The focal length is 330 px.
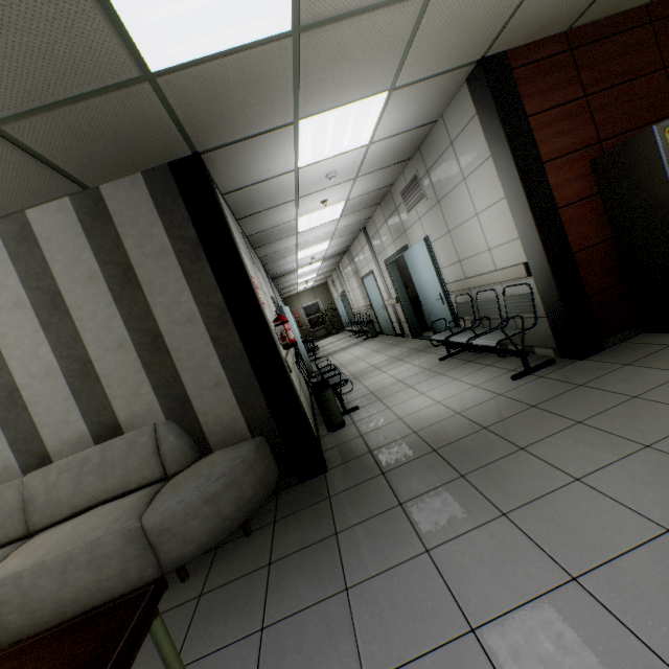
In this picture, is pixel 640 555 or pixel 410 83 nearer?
pixel 640 555

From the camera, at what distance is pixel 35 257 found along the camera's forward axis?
301cm

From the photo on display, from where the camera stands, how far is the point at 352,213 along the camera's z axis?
738 centimetres

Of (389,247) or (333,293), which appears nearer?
(389,247)

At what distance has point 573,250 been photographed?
11.8 feet

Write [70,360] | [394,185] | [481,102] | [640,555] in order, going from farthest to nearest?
[394,185]
[481,102]
[70,360]
[640,555]

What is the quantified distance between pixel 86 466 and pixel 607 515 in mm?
3832

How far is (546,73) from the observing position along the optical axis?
3488mm

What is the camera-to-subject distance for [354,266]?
40.0 feet

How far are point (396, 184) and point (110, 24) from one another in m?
5.29

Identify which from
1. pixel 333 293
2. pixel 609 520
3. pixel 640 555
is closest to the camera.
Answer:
pixel 640 555

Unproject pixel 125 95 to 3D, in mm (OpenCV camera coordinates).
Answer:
(-1378, -1579, 2211)

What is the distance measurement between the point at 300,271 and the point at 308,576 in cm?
1137

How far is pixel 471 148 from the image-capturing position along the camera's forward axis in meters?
4.02

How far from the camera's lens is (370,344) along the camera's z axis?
35.5 feet

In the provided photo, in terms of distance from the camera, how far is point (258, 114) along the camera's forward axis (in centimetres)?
291

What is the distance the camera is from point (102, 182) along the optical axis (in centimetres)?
300

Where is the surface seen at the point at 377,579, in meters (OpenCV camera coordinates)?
(0.24, 1.36, 1.85)

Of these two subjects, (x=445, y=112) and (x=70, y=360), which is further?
(x=445, y=112)

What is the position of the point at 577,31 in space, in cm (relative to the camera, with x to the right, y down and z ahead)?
(255, -318, 351)

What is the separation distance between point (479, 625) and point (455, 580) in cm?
24

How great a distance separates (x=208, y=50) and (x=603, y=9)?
13.1 feet

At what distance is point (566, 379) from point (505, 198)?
2.07 meters
